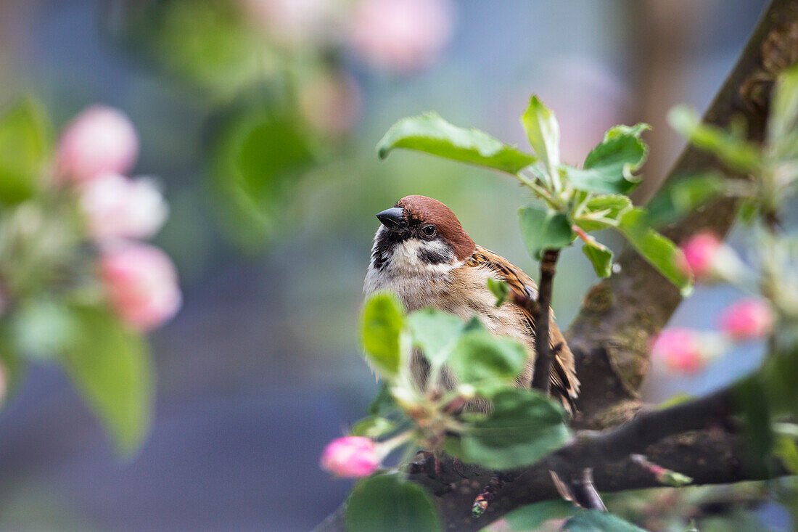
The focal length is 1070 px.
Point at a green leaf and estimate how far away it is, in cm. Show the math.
Pixel: (453, 143)
Edge pixels: (388, 130), (536, 160)
Apparent size = sqrt((536 - 388)^2 + (160 - 130)^2) = 151 px
Actual size ≈ 5.0 cm
Depth = focal length * actual size / apparent size = 1070 * 5.0 / 151 = 35.4 cm
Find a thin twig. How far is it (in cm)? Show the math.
Pixel: (543, 323)
Edge pixels: (540, 390), (548, 249)
Apparent size = sqrt((548 - 540)^2 + (390 - 249)^2) = 141 px
Actual size ≈ 4.8 cm
Depth = focal length * actual size / apparent size = 1070 * 4.8 / 141 = 36.4 cm
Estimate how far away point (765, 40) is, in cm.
52.8
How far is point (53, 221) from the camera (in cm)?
51.0
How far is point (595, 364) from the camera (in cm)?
53.8
